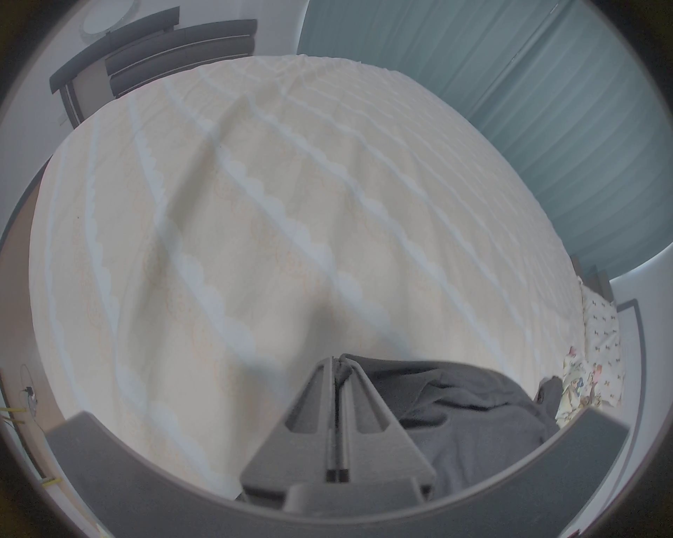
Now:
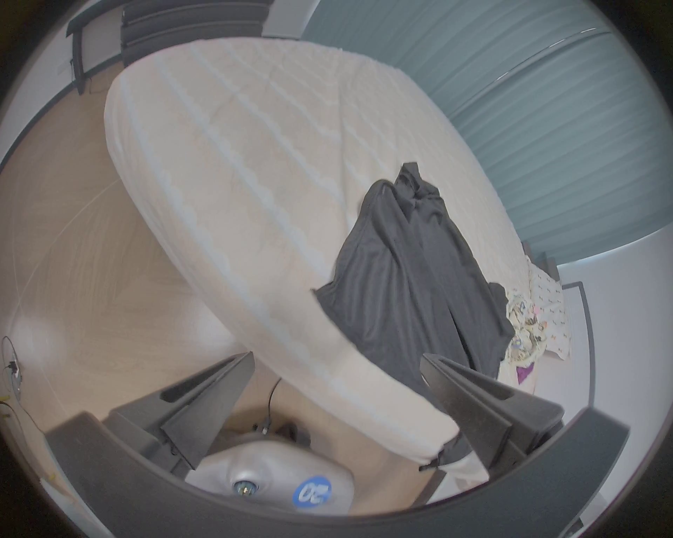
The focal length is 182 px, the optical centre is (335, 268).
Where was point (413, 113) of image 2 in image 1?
[411, 110]
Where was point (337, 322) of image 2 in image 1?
out of view
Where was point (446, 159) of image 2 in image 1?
[471, 172]
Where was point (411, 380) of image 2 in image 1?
out of view
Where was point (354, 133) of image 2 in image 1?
[238, 173]
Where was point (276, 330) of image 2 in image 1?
out of view
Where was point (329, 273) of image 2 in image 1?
out of view
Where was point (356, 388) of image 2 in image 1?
out of view
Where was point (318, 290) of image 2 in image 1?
out of view
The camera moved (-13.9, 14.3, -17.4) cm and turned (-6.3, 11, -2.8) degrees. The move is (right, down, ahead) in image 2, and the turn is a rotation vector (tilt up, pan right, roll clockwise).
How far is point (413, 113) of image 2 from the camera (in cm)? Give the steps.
Match in image 1: (411, 110)
Lens distortion: too large to triangulate
Estimated depth ≈ 49.9 cm
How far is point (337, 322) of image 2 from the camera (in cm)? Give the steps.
Match in image 1: out of view, so can't triangulate
Estimated depth ≈ 18.3 cm
